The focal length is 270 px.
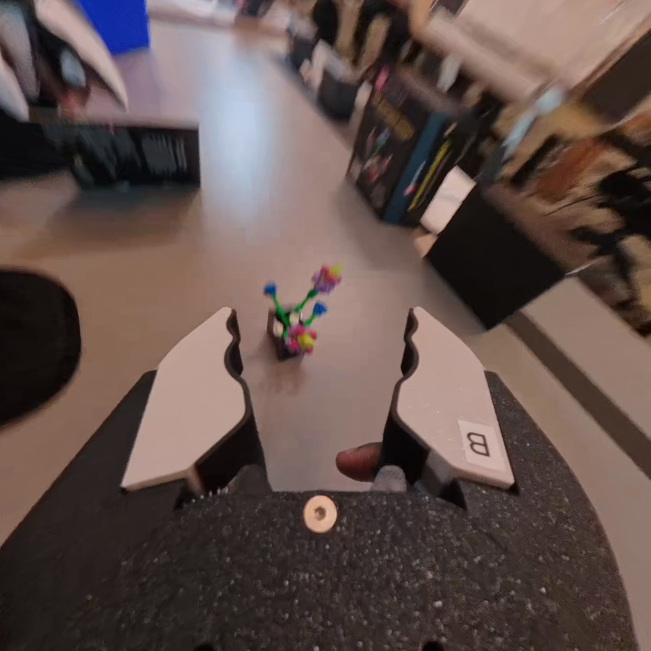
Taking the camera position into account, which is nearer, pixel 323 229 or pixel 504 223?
pixel 504 223

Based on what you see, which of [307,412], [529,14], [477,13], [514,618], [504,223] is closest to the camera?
[514,618]

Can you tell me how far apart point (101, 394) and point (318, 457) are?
0.536 ft

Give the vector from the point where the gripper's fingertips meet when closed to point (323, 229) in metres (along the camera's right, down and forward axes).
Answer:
(-0.001, -0.112, 0.198)

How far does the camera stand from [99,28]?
0.398 meters

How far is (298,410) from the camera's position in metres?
0.221

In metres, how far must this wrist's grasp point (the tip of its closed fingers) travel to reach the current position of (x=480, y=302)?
0.239

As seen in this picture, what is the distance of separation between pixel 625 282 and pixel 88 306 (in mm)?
2325

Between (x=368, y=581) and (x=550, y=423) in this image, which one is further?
(x=550, y=423)

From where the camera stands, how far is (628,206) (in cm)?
135.1

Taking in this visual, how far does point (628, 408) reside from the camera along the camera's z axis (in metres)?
0.299

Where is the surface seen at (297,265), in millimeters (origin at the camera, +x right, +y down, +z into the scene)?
(-31, -66, 302)

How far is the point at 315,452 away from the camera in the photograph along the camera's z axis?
0.681ft

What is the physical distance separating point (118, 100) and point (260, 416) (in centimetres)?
32.0

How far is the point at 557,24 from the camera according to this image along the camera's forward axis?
0.262m

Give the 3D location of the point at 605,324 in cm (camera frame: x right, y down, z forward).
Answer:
(38.0, -0.2, 37.0)

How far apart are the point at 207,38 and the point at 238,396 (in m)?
0.818

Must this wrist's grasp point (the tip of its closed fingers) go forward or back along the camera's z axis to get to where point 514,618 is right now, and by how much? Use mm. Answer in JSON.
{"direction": "back", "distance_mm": 105}

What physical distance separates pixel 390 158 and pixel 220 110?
0.301 metres

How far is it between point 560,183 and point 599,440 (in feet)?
8.400

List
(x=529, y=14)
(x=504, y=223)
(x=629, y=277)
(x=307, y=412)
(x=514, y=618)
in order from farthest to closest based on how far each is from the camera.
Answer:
1. (x=629, y=277)
2. (x=529, y=14)
3. (x=504, y=223)
4. (x=307, y=412)
5. (x=514, y=618)

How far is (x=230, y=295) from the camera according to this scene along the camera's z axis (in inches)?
10.33

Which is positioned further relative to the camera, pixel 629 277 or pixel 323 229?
pixel 629 277

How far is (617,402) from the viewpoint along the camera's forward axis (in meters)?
0.300

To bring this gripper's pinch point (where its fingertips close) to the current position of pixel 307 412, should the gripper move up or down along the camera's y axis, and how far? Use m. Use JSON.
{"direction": "down", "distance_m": 0.079}

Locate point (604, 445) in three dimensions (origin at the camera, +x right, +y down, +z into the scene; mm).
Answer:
(272, 118, 267)

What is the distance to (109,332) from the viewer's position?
220 millimetres
